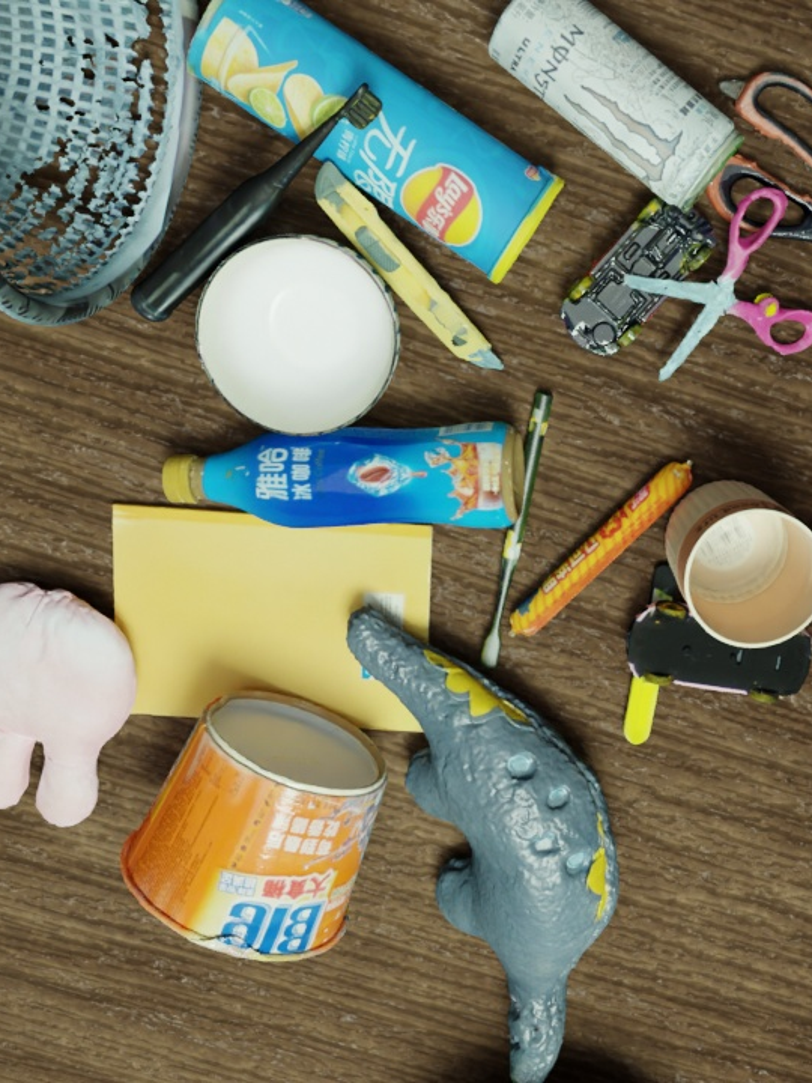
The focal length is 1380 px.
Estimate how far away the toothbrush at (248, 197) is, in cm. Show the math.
Edges: (137, 312), (370, 90)
True span across the view ≈ 18.3 cm
Span in pixels = sqrt((370 - 137)^2 + (312 - 90)^2) = 322 px
Depth = focal length * true span / span in pixels = 1380 * 18.3 / 322 = 78.4 cm
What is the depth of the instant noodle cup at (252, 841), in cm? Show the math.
Edges: (290, 696), (213, 950)
True span across the view ≈ 16.6 cm
Span in pixels = sqrt((290 - 213)^2 + (950 - 696)^2) = 265 px
Depth = focal length * true span / span in pixels = 1380 * 16.6 / 265 = 86.4 cm
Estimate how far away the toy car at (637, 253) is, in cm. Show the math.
Edges: (696, 211), (576, 342)
True span across the view ≈ 10.7 cm
Span in pixels = sqrt((696 - 576)^2 + (342 - 211)^2) = 178 px
Depth = focal length * true span / span in pixels = 1380 * 10.7 / 178 = 83.0 cm
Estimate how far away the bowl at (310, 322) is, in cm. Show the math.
Edges: (196, 333), (399, 333)
True span across the view ≈ 12.1 cm
Span in pixels = 399 - 196 = 203 px
Depth = focal length * true span / span in pixels = 1380 * 12.1 / 203 = 82.3 cm
